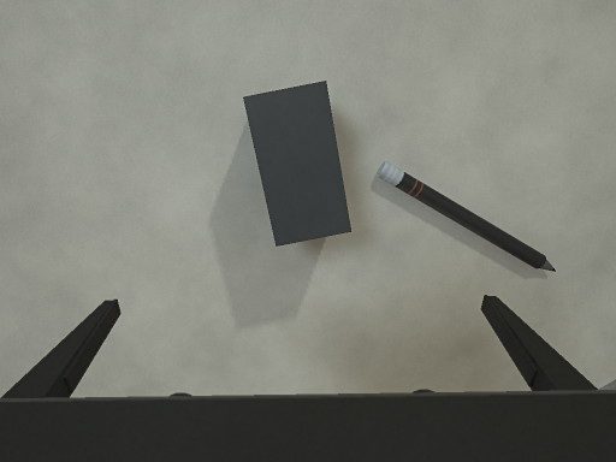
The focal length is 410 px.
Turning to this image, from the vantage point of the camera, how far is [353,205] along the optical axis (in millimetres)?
268

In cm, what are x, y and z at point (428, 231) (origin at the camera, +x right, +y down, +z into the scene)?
(8.1, 0.0, 27.5)

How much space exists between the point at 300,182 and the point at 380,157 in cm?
8.2

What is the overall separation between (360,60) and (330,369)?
0.690 feet

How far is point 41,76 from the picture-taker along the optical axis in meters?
0.240

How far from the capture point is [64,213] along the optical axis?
261mm

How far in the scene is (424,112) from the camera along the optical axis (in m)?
0.255

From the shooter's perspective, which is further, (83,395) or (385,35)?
(83,395)

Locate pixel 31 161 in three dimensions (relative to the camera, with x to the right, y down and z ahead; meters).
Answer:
(-0.169, -0.042, 0.252)

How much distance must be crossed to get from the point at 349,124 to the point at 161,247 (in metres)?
0.145

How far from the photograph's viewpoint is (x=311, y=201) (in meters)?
0.204

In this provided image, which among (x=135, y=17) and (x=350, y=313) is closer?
(x=135, y=17)

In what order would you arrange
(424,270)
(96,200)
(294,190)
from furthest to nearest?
(424,270) → (96,200) → (294,190)

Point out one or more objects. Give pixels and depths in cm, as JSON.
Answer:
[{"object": "pen", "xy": [462, 215], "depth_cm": 26.2}, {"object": "block", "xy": [298, 163], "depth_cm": 19.8}]

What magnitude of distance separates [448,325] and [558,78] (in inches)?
6.91

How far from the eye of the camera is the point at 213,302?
281 mm

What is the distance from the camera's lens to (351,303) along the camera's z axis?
28.6 cm

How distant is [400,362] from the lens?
30.0 centimetres
